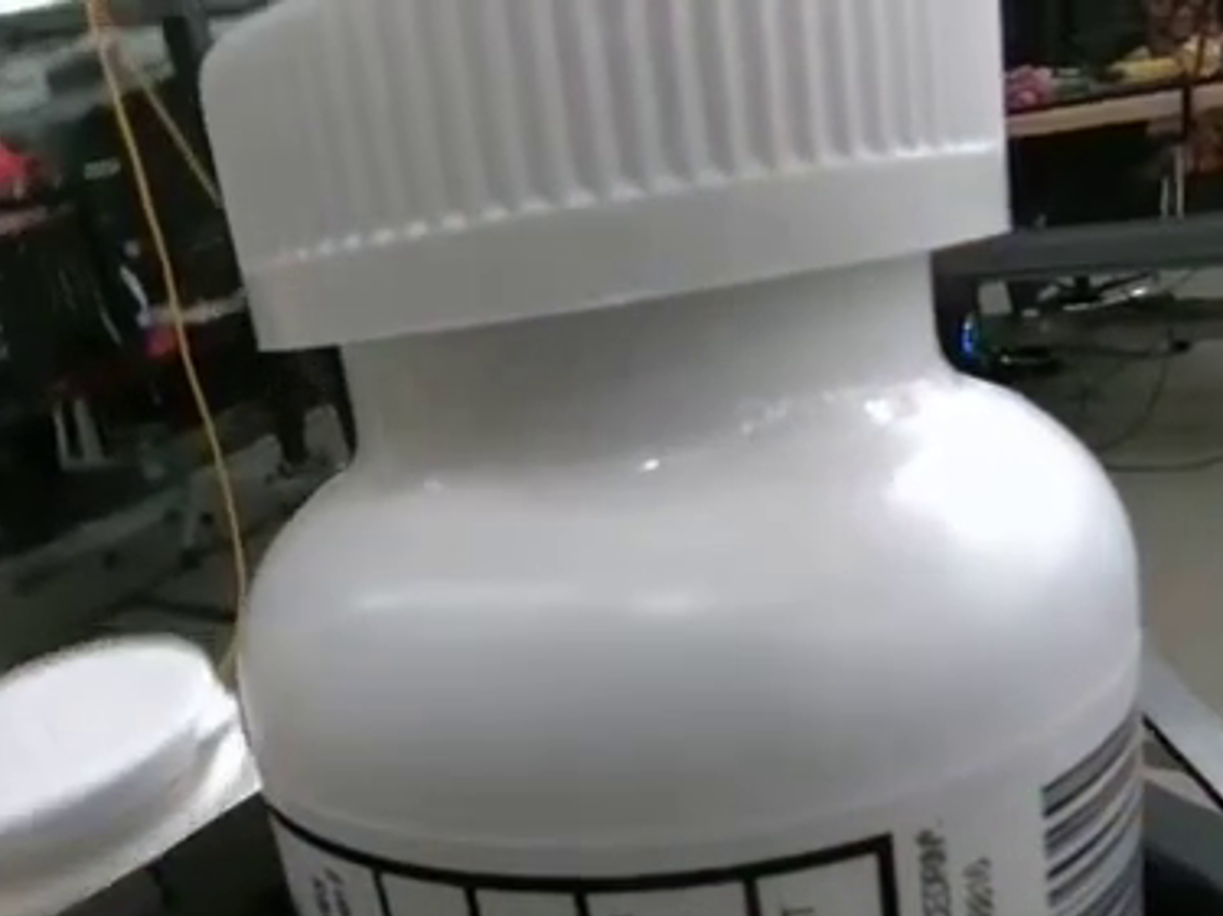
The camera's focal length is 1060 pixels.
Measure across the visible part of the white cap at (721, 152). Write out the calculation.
Real size ≈ 4.7 cm
Endpoints: (223, 177), (1001, 139)
Size in the image = √((1001 − 223)² + (177 − 139)²) = 779 px
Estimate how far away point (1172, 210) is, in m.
2.653
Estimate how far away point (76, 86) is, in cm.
349.1
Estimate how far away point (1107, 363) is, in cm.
329.5
